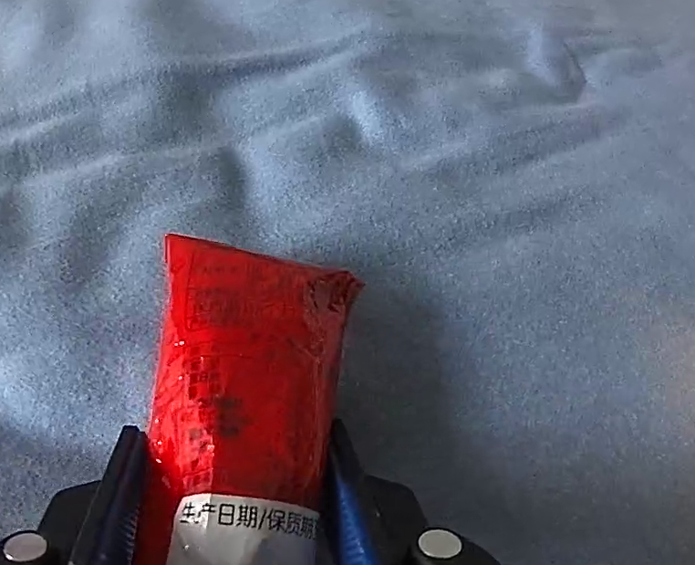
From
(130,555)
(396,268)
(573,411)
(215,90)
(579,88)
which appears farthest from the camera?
(579,88)

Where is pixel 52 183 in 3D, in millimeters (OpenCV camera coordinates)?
(-91, -32, 156)

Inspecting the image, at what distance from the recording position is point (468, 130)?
191mm

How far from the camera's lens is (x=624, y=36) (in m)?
0.268

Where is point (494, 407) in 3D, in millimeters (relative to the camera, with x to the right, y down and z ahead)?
(36, 29, 127)

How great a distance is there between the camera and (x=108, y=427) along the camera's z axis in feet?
0.369

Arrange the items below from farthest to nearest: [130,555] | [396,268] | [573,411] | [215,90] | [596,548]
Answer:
[215,90], [396,268], [573,411], [596,548], [130,555]

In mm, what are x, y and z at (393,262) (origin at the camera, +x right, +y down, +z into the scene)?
(12, -5, 150)

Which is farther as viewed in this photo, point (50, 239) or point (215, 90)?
point (215, 90)

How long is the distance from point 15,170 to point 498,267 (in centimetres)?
15.4

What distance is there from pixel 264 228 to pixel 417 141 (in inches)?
2.55

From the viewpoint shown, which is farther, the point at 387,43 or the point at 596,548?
the point at 387,43

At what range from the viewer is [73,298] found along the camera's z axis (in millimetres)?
131

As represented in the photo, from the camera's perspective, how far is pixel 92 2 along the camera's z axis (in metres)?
0.237

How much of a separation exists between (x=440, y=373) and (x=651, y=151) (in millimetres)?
145

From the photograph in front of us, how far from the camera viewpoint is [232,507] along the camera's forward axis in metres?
0.086

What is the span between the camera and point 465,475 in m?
0.117

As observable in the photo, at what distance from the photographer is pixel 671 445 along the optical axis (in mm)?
124

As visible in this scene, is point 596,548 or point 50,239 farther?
point 50,239

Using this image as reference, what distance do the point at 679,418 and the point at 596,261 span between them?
53 mm

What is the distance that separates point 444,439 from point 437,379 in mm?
15

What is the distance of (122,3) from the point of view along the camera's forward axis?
23.6 cm

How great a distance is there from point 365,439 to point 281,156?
94mm
